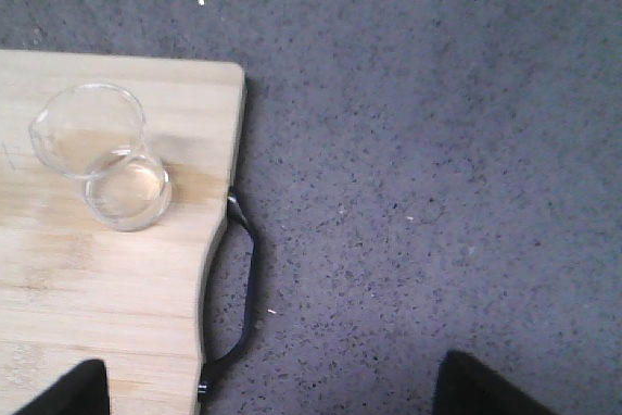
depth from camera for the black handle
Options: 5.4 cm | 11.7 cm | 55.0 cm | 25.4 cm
25.4 cm
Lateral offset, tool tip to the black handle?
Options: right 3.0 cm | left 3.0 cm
left 3.0 cm
